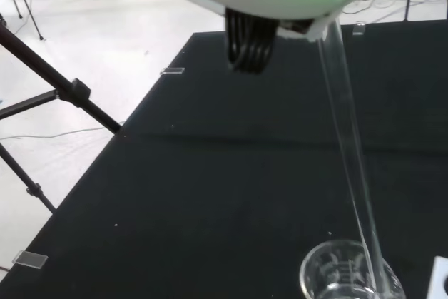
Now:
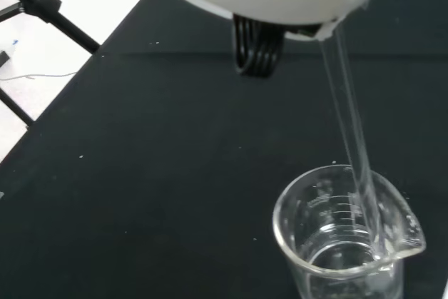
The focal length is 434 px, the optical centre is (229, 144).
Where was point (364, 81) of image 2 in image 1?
[349, 167]
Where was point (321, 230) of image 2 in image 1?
[329, 287]
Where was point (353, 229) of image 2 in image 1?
[351, 288]
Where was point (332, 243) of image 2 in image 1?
[337, 298]
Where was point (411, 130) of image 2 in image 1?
[388, 208]
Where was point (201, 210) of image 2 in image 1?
[226, 272]
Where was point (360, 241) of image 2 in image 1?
[357, 297]
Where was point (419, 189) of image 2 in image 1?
[397, 255]
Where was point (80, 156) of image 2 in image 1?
[115, 225]
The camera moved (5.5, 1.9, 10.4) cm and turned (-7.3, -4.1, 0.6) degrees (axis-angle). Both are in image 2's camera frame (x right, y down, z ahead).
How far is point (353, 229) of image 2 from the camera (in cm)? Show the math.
Match in image 1: (351, 288)
Lens distortion: small
With the camera's turn undone = (351, 288) rotated by (7.3, 4.1, -0.6) degrees = (382, 230)
Disparity in x = 382 - 353 = 29 px
Pixels from centre = 382 - 229 = 153 px
Depth = (focal length * move right - pixels from centre * move ahead) / disparity = (434 * 5.5 - 153 * 10.4) / 29 = (2387 - 1591.2) / 29 = 795.8 / 29 = 27.4 cm
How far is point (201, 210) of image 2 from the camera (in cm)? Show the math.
Match in image 1: (226, 272)
Lens distortion: small
With the camera's turn undone = (226, 272) rotated by (7.3, 4.1, -0.6) degrees = (258, 214)
Disparity in x = 258 - 201 = 57 px
Pixels from centre = 258 - 229 = 29 px
Depth = (focal length * move right - pixels from centre * move ahead) / disparity = (434 * 5.5 - 29 * 10.4) / 57 = (2387 - 301.6) / 57 = 2085.4 / 57 = 36.6 cm
